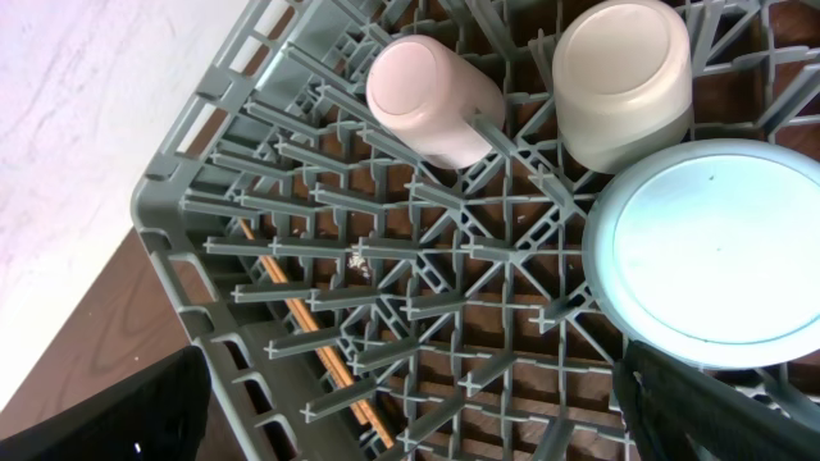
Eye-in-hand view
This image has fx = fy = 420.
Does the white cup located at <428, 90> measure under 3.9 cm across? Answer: no
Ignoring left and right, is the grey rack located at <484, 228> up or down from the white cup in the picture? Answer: down
